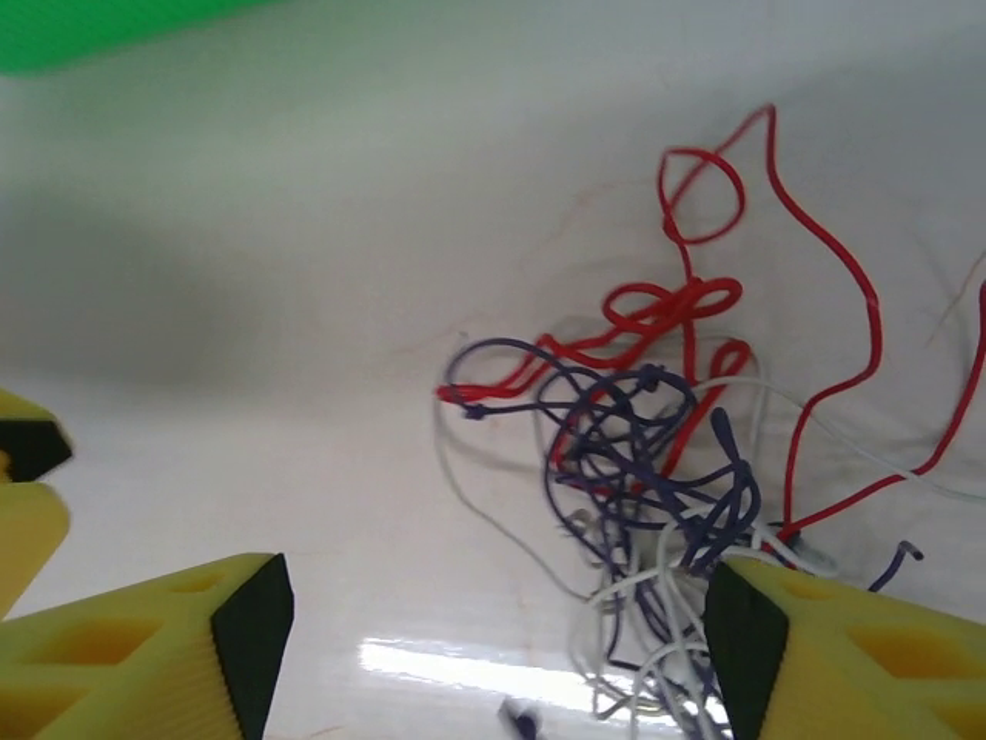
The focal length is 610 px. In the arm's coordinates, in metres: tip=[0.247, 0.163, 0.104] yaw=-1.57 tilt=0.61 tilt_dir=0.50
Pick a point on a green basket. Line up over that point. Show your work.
Green basket: pixel (46, 34)
Spot straight below the gripper: (597, 499)
Offset right in the picture ≈ -0.216 m
Offset up in the picture ≈ 0.176 m
Picture right, in the arm's axes = (cos(yaw), sin(yaw)) = (cos(-1.57), sin(-1.57)) = (0.001, -1.000)
Picture up, in the arm's axes = (-sin(yaw), cos(yaw)) = (1.000, 0.001)
Move = offset right · picture right + offset up · picture up = -0.216 · (0.001, -1.000) + 0.176 · (1.000, 0.001) = (0.176, 0.216) m
New position = tip + move = (0.247, 0.163) + (0.176, 0.216) = (0.423, 0.379) m
Distance to move = √(0.176² + 0.216²) = 0.279 m
Lined up already (within 0.02 m)? 0.279 ≥ 0.02, so no
